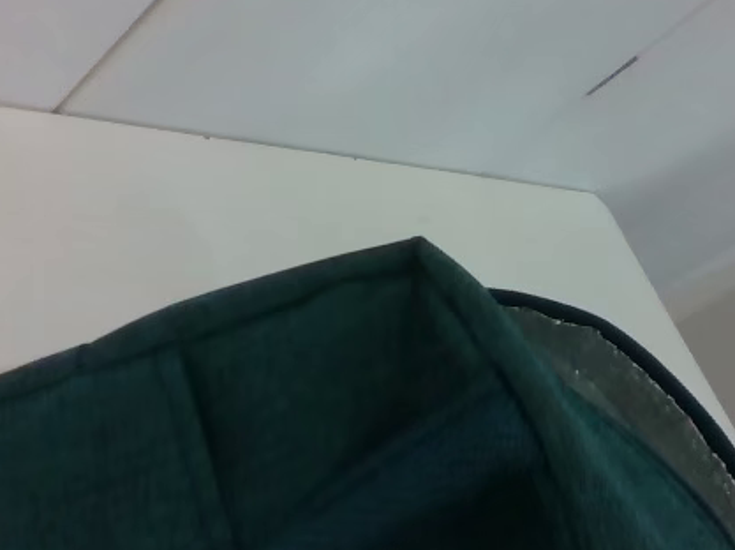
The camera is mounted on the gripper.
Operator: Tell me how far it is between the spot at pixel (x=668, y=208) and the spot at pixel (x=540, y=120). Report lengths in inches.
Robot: roughly 15.8 in
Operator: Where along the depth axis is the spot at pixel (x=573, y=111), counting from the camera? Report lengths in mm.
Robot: roughly 771 mm
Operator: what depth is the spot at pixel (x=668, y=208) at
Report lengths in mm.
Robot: roughly 1113 mm
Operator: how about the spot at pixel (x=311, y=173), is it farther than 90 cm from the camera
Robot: no
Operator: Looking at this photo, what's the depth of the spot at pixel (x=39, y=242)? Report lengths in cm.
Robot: roughly 46.7 cm
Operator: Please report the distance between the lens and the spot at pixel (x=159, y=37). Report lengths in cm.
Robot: roughly 49.6 cm
